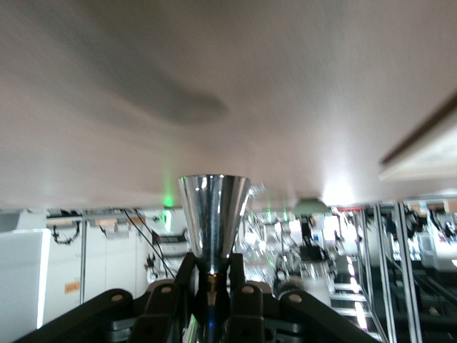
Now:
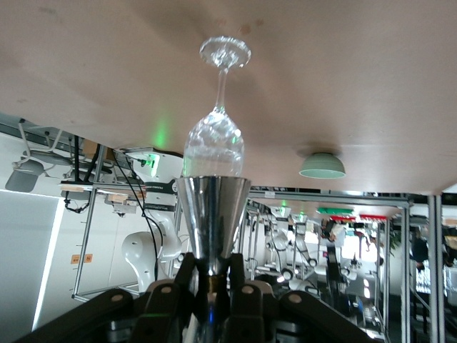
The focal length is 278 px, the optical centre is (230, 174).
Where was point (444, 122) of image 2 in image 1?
[396, 188]
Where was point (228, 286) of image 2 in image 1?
moved
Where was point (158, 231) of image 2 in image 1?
hidden
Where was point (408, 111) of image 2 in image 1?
[372, 188]
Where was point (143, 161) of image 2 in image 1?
[156, 218]
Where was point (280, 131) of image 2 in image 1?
[277, 197]
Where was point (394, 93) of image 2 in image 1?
[362, 187]
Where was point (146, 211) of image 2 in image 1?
[165, 260]
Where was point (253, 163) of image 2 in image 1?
[250, 204]
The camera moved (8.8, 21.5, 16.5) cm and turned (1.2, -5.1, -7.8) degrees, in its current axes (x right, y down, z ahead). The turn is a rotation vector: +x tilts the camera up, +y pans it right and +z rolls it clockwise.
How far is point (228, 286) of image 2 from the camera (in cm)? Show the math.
Match in image 1: it moved, so can't triangulate
Depth by eye ≈ 13.6 cm
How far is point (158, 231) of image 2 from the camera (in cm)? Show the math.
Match in image 1: hidden, so can't triangulate
Depth by eye ≈ 103.3 cm
